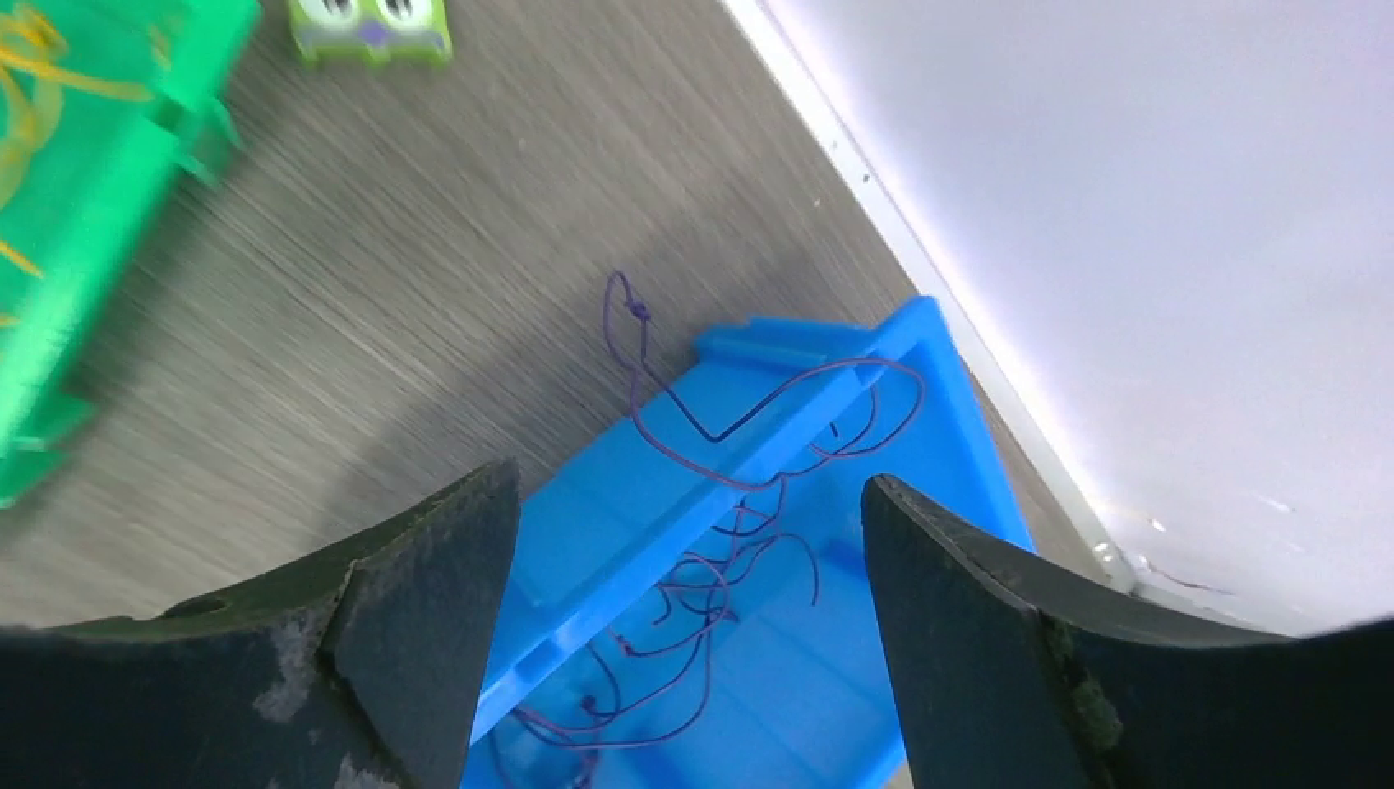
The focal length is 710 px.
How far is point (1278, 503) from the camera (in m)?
0.385
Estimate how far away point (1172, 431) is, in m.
0.394
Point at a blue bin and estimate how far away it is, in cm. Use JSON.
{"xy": [796, 727], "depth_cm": 29.7}
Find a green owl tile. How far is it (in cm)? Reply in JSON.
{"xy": [336, 36], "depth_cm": 22.6}
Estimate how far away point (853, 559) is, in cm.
35.9
